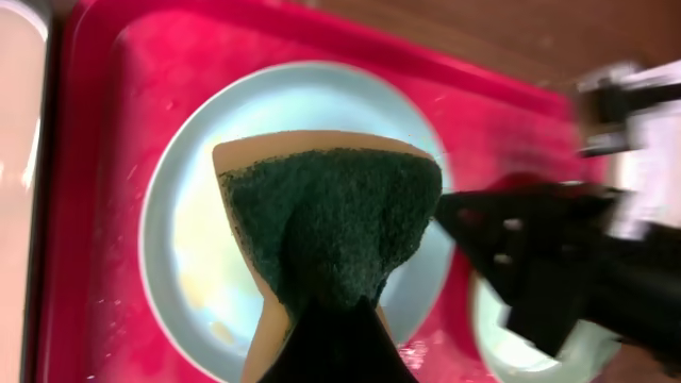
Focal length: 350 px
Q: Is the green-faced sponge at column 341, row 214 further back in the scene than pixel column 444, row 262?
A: no
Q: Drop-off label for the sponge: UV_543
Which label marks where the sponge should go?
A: The sponge should go to UV_543.
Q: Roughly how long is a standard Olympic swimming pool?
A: 50 metres
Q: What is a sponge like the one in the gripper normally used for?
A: It is normally used for scrubbing and washing dishes.
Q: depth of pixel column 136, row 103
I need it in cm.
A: roughly 16.6 cm
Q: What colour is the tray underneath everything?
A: The tray is a bright pinkish red.
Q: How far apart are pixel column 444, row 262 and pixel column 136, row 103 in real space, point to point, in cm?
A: roughly 20.9 cm
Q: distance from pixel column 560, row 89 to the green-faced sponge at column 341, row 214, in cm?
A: roughly 31.4 cm
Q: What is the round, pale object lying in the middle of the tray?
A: It is a plate.
